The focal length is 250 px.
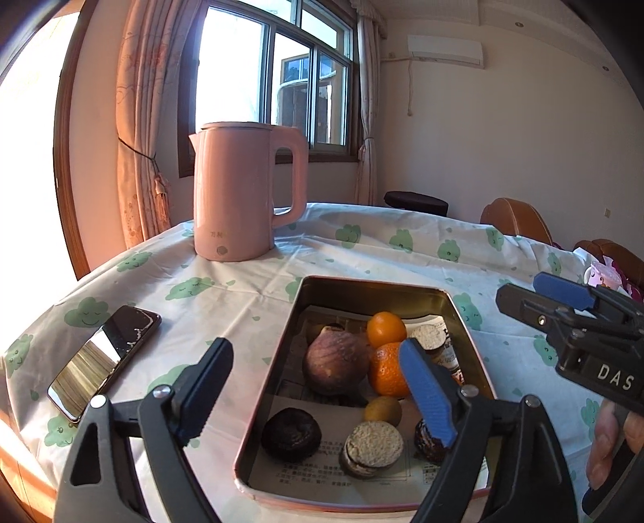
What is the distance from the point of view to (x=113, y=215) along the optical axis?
663 mm

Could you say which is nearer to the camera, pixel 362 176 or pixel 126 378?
pixel 126 378

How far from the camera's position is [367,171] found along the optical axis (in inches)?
85.73

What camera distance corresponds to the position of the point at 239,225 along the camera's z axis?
349mm

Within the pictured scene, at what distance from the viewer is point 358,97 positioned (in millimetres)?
1877

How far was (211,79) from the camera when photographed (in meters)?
0.861

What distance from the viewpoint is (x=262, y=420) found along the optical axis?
12.6cm

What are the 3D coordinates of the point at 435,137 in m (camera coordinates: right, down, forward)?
(1.204, -1.376, 1.957)

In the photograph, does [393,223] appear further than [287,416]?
Yes

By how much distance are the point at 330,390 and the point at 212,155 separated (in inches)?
12.77

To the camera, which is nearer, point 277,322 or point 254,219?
point 277,322

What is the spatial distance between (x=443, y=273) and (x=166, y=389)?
383 mm

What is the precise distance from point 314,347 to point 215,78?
1.373m

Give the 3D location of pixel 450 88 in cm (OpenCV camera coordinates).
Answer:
(133.8, -184.7, 162.5)

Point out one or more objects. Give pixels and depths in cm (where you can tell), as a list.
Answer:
- cloud-print tablecloth (382, 254): 38.6 cm
- tin (403, 288): 23.3 cm
- pink kettle (242, 193): 33.3 cm
- phone (103, 360)

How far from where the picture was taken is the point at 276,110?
52.55 inches

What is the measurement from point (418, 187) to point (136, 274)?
255.7cm

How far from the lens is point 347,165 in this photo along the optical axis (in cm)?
208.7
